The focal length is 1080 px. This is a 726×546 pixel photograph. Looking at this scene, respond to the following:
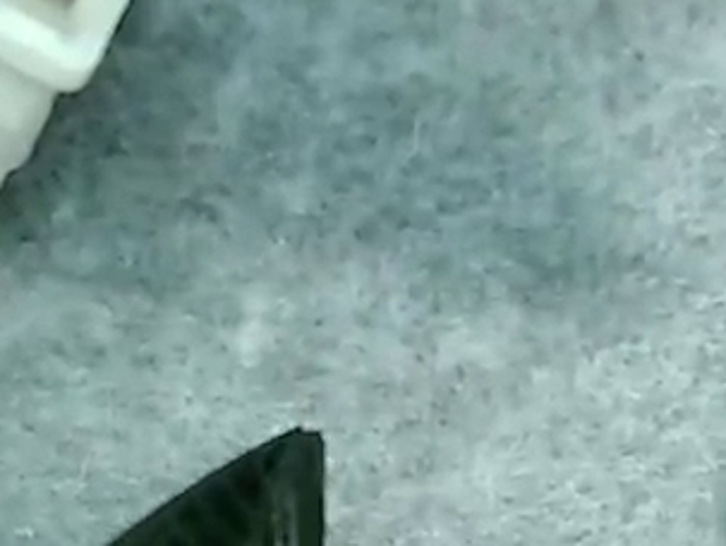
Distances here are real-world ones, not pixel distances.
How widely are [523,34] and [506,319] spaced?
3.7 cm

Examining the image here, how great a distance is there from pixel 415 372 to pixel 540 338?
0.017m

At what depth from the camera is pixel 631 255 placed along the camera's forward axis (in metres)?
0.133

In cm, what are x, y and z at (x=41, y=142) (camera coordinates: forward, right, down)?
(13.1, -3.8, -1.6)

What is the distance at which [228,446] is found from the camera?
5.95 inches

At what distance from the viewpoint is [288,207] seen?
13.3cm

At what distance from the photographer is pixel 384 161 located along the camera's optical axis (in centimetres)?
12.9

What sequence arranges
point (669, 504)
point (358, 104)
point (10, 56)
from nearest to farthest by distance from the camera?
point (10, 56)
point (358, 104)
point (669, 504)

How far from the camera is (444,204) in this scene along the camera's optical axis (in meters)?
0.132

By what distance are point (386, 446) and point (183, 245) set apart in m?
0.040

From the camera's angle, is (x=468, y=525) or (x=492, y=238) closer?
(x=492, y=238)

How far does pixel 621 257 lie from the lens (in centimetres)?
13.3

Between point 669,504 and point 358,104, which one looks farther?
point 669,504

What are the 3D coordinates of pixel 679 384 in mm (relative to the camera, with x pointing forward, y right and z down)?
(141, 42, 15)

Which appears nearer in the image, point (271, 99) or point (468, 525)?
point (271, 99)

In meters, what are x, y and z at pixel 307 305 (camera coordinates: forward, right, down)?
(0.139, -0.007, 0.004)

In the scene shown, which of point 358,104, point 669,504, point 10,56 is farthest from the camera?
point 669,504

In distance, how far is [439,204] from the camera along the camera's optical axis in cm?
13.2

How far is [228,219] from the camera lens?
13.4 cm

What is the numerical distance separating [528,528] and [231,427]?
45 millimetres

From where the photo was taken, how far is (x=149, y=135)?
13.0cm
